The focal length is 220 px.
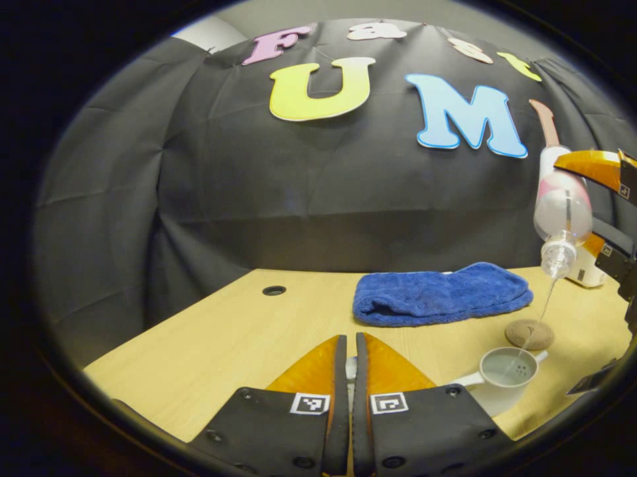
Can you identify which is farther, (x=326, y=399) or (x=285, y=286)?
(x=285, y=286)

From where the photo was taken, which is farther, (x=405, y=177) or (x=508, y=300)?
(x=405, y=177)

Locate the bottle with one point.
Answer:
(562, 212)

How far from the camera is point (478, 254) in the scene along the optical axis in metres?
0.489

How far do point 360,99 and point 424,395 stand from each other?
0.675m

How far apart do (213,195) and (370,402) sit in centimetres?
68.8

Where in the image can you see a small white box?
(588,271)

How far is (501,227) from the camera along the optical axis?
17.84 inches

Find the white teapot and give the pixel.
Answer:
[501,381]

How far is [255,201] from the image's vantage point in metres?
0.602

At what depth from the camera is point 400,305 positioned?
32.8 centimetres

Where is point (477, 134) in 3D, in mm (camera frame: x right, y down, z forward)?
(449, -363, 423)

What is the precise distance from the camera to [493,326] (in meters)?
0.237

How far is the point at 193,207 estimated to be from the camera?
2.012 feet

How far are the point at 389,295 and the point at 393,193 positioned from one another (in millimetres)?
311

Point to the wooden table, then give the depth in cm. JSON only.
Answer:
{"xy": [222, 344], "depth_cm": 27.0}

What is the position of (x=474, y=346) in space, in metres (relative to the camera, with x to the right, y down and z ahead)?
(0.219, 0.180, 0.208)

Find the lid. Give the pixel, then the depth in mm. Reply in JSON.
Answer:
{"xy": [349, 368], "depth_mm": 94}

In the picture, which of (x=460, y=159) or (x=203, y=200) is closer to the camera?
(x=460, y=159)

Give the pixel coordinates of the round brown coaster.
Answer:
[523, 332]

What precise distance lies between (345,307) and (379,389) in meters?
0.344

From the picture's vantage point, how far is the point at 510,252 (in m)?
0.453

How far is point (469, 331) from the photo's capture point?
0.246 meters
